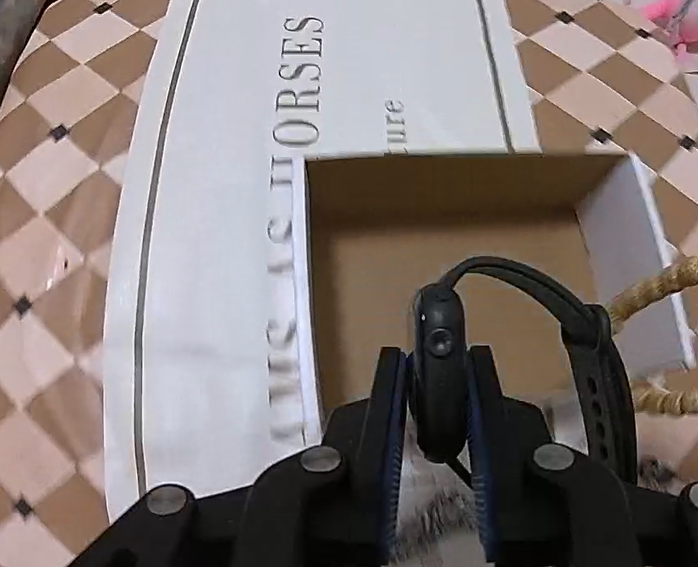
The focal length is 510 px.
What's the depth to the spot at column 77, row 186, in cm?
28.9 centimetres

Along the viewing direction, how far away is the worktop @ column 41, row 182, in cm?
28.9 centimetres

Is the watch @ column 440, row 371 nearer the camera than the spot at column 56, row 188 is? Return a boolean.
True

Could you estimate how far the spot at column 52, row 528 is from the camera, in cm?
23.1 centimetres

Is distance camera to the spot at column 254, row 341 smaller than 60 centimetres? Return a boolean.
True

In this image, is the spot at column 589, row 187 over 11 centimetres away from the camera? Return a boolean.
True

